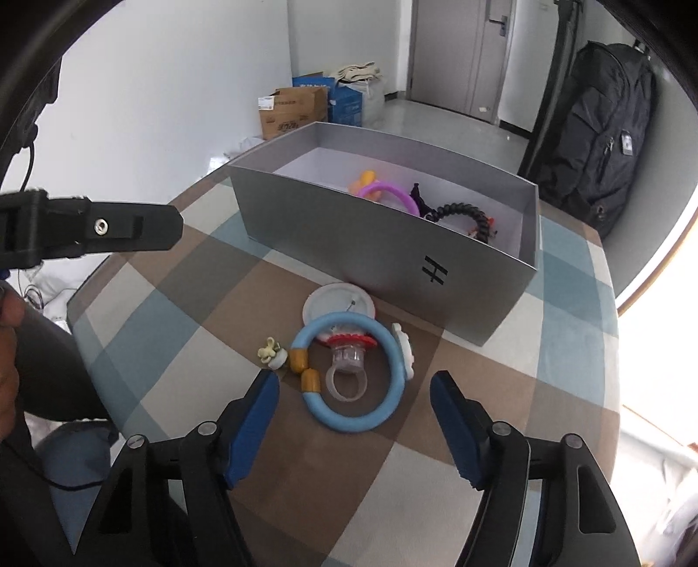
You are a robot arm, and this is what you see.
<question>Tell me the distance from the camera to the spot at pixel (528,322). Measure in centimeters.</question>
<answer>14.8 cm</answer>
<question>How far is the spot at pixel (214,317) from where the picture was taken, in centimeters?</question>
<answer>14.8 cm</answer>
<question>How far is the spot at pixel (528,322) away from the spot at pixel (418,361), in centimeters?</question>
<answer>8.2 cm</answer>
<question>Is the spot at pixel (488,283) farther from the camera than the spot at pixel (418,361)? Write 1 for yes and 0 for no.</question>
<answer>0</answer>
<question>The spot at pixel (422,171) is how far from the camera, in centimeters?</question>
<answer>18.0 cm</answer>
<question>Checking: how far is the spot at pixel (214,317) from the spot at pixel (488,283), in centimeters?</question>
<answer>15.1 cm</answer>
